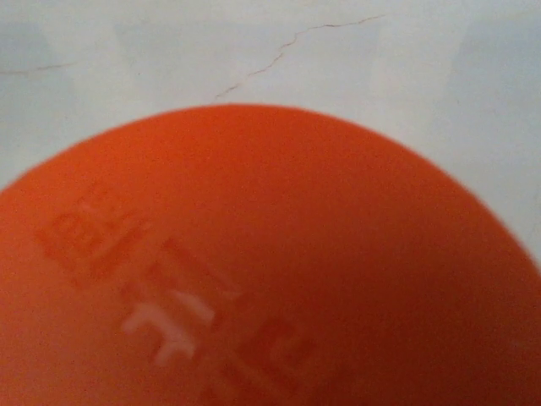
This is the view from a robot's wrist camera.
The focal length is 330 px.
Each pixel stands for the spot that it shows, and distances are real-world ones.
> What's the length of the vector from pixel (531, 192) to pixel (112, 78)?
approximately 0.251 m
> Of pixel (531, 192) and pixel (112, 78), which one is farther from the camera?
pixel (112, 78)
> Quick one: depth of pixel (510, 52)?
approximately 0.217 m
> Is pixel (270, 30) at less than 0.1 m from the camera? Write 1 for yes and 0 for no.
0
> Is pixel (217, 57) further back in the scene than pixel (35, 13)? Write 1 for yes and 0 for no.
0
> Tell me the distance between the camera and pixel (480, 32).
approximately 0.231 m
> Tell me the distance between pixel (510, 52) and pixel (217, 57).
approximately 0.195 m
